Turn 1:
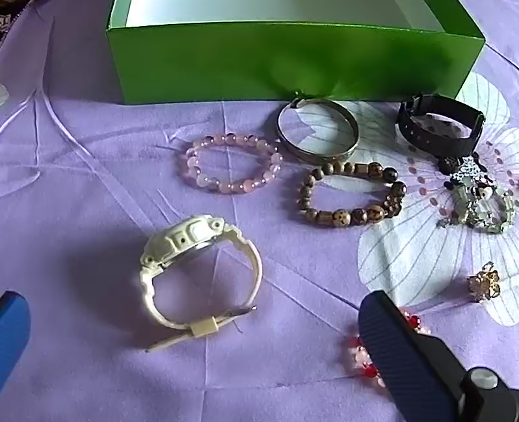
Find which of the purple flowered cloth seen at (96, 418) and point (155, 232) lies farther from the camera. Point (155, 232).
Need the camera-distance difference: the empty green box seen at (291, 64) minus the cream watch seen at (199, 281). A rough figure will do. 35 millimetres.
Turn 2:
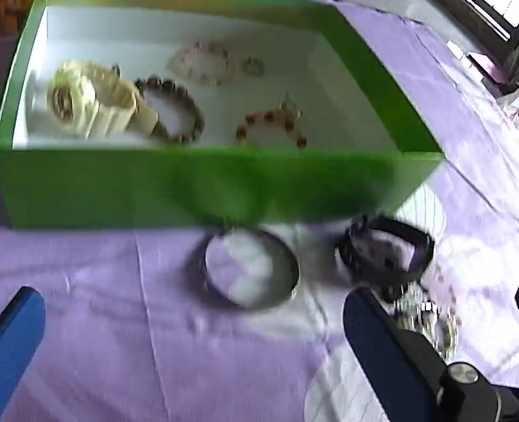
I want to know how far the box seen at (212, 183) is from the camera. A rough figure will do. 207 millimetres.
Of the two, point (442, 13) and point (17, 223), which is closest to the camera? Point (17, 223).
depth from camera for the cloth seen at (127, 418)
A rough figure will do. 169 millimetres.
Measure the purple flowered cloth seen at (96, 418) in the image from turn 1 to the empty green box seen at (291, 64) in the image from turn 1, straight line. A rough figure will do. 251 millimetres.
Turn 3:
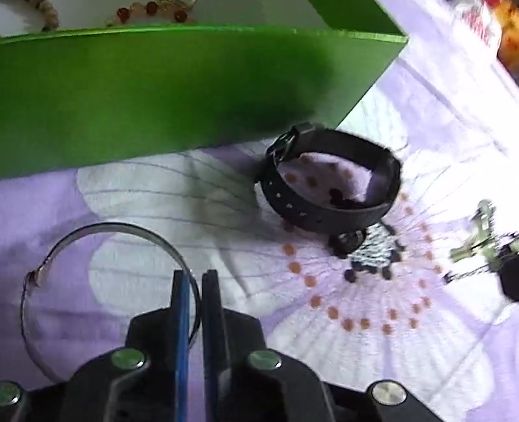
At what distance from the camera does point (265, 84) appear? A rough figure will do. 152 millimetres.
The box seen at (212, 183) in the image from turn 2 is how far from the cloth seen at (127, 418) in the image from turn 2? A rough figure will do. 128 millimetres.
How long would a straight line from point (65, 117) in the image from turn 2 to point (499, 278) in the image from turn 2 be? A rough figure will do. 384 millimetres.
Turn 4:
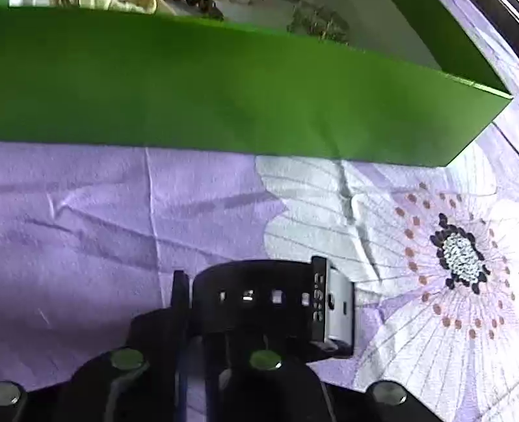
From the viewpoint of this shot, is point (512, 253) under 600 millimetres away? Yes.
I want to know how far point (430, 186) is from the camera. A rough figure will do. 242 millimetres.
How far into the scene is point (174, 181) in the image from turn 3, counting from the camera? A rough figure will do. 168 millimetres.
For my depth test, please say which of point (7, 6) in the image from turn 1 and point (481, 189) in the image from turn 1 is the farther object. Point (7, 6) in the image from turn 1.
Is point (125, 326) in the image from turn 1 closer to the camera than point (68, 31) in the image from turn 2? Yes.
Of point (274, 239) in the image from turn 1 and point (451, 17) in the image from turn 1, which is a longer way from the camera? Point (451, 17) in the image from turn 1.
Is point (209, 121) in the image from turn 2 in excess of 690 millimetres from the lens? No.
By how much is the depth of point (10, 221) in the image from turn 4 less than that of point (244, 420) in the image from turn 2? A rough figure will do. 55 millimetres.
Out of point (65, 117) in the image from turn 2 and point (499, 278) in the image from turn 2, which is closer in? Point (65, 117) in the image from turn 2.
